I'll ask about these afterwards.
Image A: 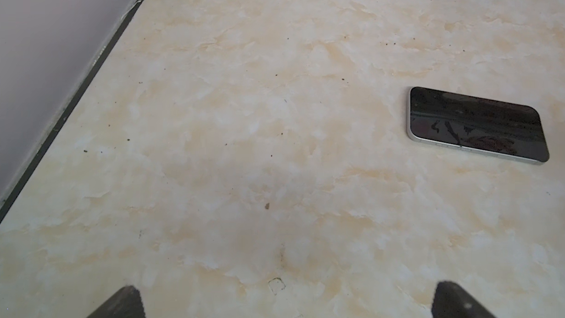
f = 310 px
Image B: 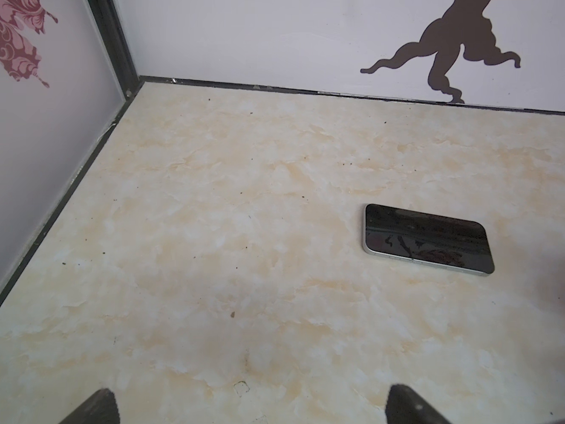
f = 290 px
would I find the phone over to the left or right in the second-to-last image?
Right
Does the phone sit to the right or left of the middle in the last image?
Right
